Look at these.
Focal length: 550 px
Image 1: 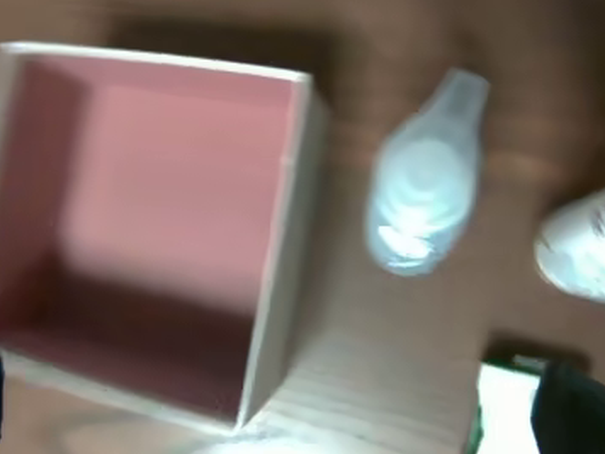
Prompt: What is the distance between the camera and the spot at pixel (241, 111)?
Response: Seen from the camera, the spot at pixel (241, 111) lies at a depth of 37.9cm.

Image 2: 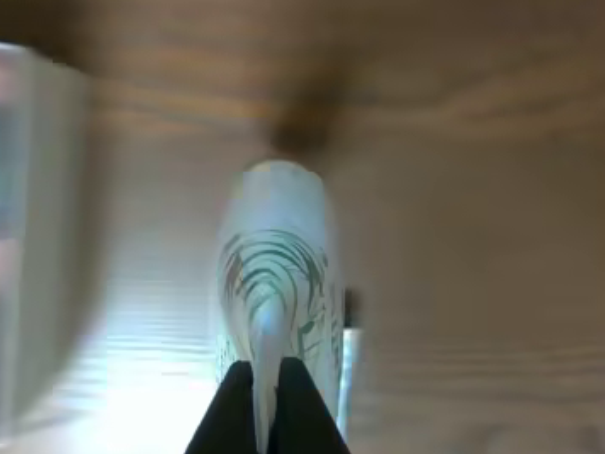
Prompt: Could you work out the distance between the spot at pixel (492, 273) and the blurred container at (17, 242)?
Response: In the real scene, the spot at pixel (492, 273) and the blurred container at (17, 242) are separated by 26.7cm, point to point.

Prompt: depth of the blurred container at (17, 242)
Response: The range from the camera to the blurred container at (17, 242) is 25.8cm.

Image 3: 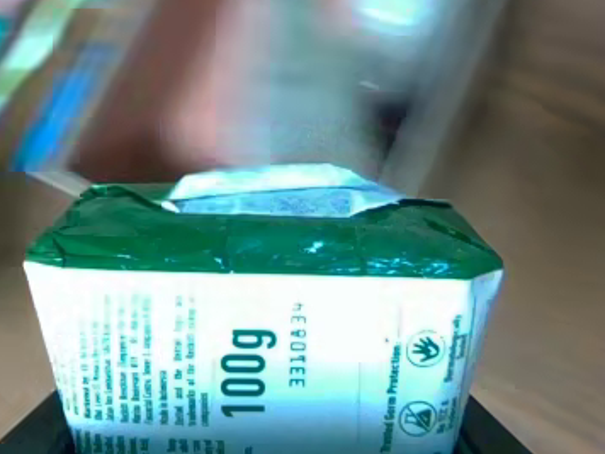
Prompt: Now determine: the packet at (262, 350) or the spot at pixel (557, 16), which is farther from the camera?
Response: From the camera's viewpoint, the farther of the packet at (262, 350) and the spot at pixel (557, 16) is the spot at pixel (557, 16).

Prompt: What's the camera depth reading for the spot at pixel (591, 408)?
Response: From the lens, the spot at pixel (591, 408) is about 30.3cm away.

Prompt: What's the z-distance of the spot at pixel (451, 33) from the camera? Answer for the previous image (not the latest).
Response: Measured from the camera, the spot at pixel (451, 33) is 32.1cm away.

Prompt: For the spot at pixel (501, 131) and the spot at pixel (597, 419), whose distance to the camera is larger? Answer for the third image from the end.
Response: Of the spot at pixel (501, 131) and the spot at pixel (597, 419), the more distant from the viewpoint is the spot at pixel (501, 131).

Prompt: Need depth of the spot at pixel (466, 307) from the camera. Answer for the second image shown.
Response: The spot at pixel (466, 307) is at a depth of 34.6cm.

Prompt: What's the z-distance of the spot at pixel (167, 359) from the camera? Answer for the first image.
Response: The distance from the camera to the spot at pixel (167, 359) is 38.2cm.

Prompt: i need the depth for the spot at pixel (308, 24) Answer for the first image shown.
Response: Relative to the camera, the spot at pixel (308, 24) sits at a depth of 37.5cm.

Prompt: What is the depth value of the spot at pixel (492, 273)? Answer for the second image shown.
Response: Measured from the camera, the spot at pixel (492, 273) is 34.4cm away.

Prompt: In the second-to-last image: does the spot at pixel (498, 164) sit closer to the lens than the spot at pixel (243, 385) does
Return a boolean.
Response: false

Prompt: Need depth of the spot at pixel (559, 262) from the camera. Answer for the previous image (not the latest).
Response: The depth at the spot at pixel (559, 262) is 34.4cm.

